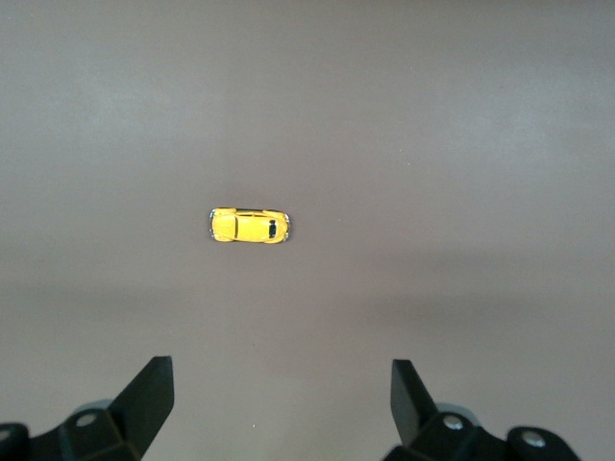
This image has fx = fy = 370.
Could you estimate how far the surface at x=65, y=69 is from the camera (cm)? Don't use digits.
fifty centimetres
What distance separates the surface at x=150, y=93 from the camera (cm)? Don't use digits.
fifty-one centimetres
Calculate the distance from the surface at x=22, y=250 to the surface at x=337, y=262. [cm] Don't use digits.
forty-six centimetres
